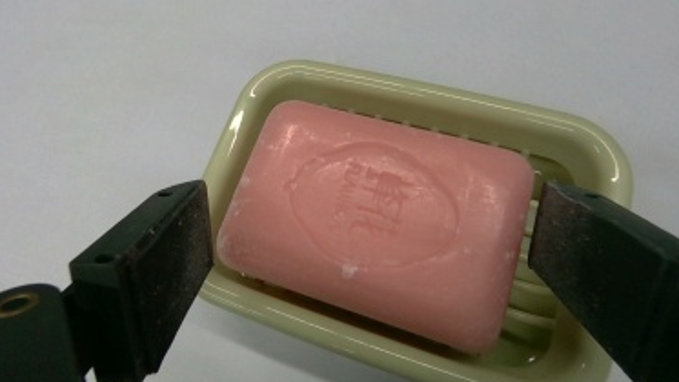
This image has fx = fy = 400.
Report the vector from the camera to the pink soap bar as three numbers in m, with axes x forward, y left, z up. Answer: (0.101, -0.009, -0.009)
